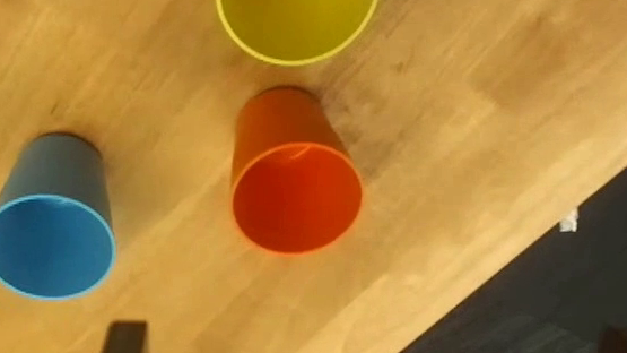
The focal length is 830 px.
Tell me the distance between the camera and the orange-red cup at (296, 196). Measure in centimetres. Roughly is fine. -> 51 centimeters
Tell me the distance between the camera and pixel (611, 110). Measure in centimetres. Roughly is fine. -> 57 centimeters
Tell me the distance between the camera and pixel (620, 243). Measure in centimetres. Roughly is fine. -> 98 centimeters
